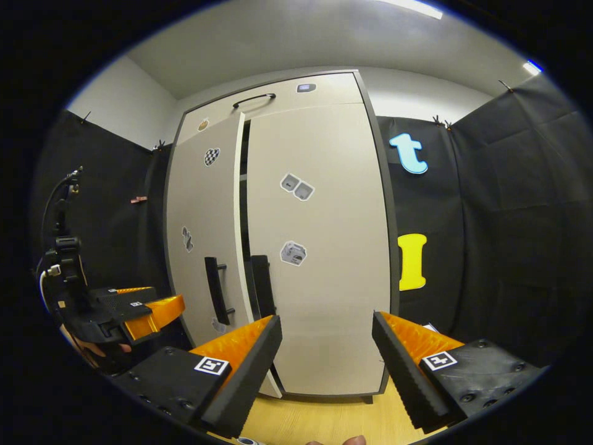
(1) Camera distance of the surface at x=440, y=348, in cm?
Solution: About 6.1 centimetres.
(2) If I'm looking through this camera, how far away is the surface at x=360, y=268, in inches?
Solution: 11.8 inches.
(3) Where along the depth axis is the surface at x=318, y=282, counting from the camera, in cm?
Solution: Depth: 31.2 centimetres.
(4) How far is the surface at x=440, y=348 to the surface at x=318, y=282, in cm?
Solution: My estimate is 25.7 centimetres.
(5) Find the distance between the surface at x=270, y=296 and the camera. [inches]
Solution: Looks like 11.8 inches.
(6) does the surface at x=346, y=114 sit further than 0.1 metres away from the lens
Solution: Yes
